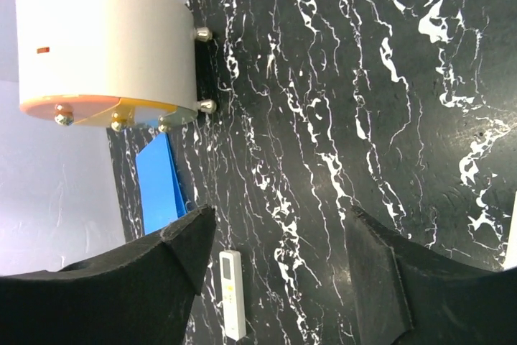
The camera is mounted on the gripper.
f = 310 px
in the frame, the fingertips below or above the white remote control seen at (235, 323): above
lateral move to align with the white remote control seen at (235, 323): left: 9.0 cm
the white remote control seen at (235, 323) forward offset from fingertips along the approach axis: 6.4 cm
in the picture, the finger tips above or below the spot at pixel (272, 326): above
